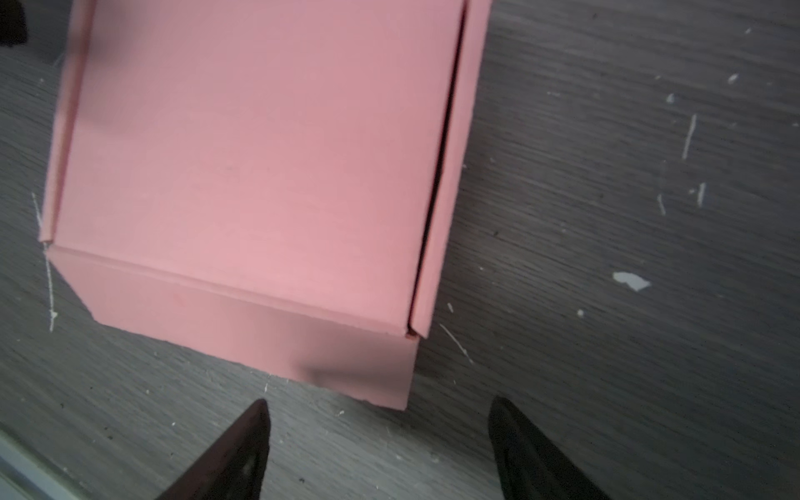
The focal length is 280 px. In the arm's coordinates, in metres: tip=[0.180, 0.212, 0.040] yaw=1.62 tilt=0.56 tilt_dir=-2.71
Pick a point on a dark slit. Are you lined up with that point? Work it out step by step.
Dark slit: at (436, 186)
Where the gripper would land: (388, 390)
Offset right in the image ≈ 0.019 m
Offset up in the image ≈ 0.069 m
Image right, in the arm's axes = (cos(yaw), sin(yaw)) = (cos(1.62), sin(1.62)) = (-0.049, 0.999)
Image up, in the arm's axes = (-sin(yaw), cos(yaw)) = (-0.999, -0.049)
Move = offset right × image right + offset up × image up = 0.019 × (-0.049, 0.999) + 0.069 × (-0.999, -0.049) = (-0.070, 0.016) m
Target = tip + move = (0.180, 0.212) + (-0.070, 0.016) = (0.110, 0.228) m
Distance to move = √((-0.070)² + 0.016²) = 0.072 m
Lined up (within 0.02 m)? 0.072 ≥ 0.02, so no
